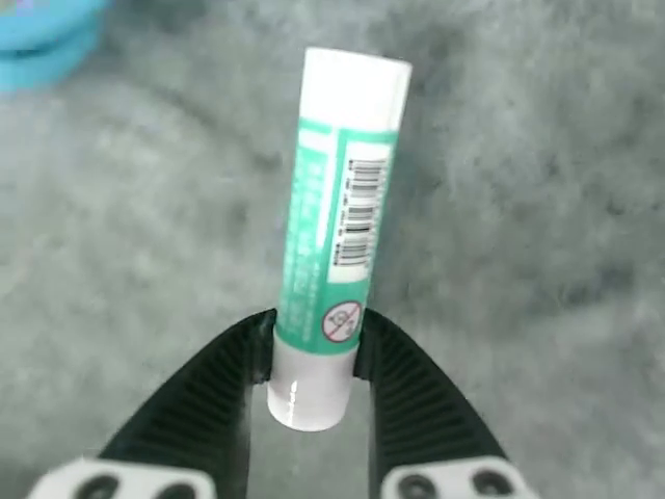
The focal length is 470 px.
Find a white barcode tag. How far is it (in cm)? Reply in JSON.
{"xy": [366, 160], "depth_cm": 9.2}
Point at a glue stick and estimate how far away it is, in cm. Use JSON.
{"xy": [351, 93], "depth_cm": 8.7}
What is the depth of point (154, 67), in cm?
11.2
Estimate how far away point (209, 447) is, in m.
0.082
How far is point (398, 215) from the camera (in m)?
0.130
